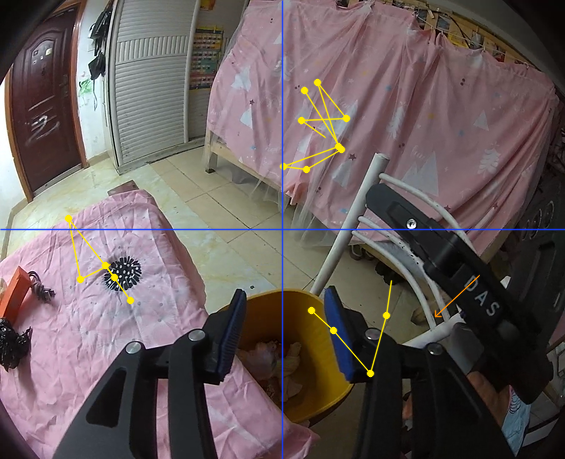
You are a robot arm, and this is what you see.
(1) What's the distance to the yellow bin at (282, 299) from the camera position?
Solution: About 36.2 centimeters.
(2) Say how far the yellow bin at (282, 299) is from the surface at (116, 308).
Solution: About 26.2 centimeters.
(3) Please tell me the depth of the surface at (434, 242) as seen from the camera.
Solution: About 7.1 centimeters.
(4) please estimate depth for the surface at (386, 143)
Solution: About 85.1 centimeters.
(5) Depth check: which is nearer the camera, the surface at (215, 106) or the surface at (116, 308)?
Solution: The surface at (116, 308).
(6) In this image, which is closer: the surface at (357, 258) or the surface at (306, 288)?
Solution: The surface at (306, 288).
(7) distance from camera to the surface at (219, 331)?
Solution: About 8.2 centimeters.
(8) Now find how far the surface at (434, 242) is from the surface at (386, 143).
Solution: About 99.2 centimeters.
